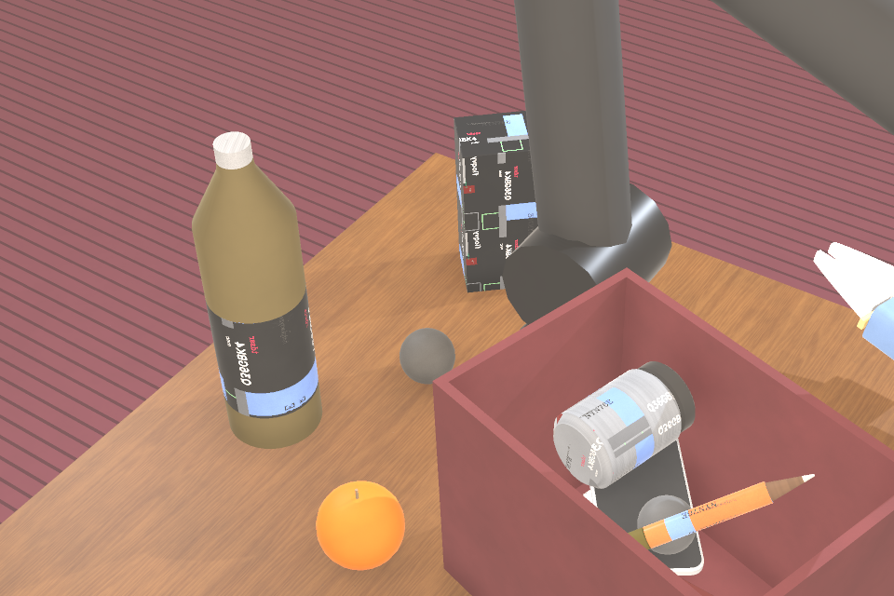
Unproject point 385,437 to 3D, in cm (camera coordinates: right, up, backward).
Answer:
(-5.7, -12.8, -135.3)

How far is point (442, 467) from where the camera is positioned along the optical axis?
45.09 inches

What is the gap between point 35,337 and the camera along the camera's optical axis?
273.9 cm

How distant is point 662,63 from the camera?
3373mm

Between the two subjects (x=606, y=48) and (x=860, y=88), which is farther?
(x=606, y=48)

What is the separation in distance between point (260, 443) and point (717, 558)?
1.387 feet

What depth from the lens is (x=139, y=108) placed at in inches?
130.46

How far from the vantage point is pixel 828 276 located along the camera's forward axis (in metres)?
1.36

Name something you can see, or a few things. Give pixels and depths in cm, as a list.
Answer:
- box (493, 194): 142.4 cm
- bottle (257, 301): 123.1 cm

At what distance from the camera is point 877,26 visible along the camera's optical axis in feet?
3.24

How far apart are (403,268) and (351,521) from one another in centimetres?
40.4

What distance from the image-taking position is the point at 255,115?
10.747 feet

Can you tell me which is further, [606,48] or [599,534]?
[606,48]

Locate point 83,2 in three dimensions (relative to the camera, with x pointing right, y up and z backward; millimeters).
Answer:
(-915, 744, -3690)

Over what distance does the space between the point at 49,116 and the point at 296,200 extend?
0.68 metres

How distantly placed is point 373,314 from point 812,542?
0.53 meters

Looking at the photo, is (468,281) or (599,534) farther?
(468,281)

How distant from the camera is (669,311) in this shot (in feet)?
3.77
